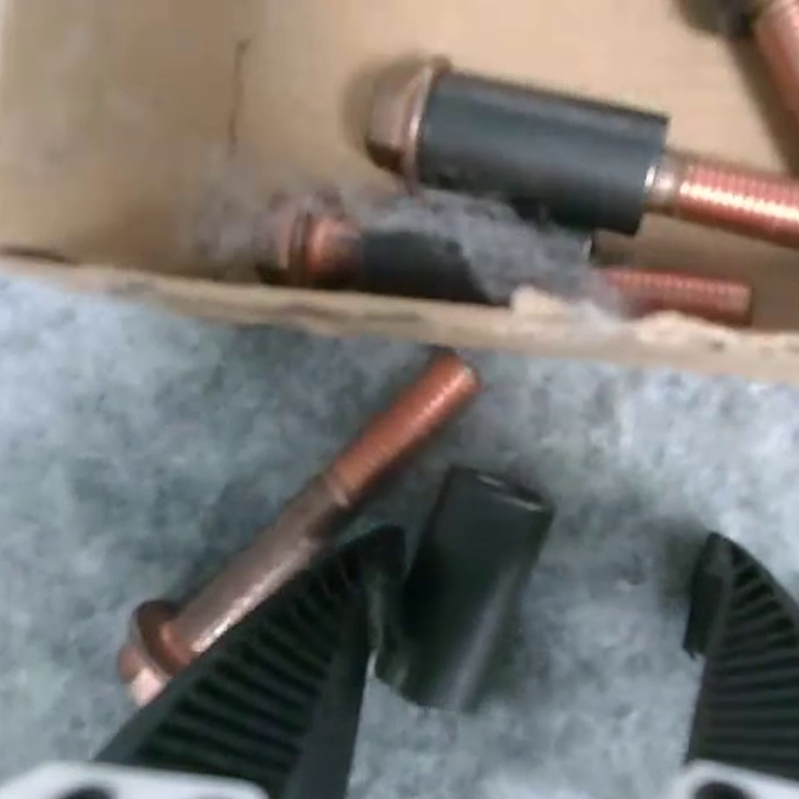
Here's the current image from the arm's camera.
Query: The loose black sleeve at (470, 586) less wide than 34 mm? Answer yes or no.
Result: Yes.
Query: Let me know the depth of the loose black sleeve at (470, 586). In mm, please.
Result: Around 118 mm.
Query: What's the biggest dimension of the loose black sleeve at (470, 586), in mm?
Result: Around 37 mm.
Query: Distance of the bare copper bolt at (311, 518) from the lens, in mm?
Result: Around 124 mm.
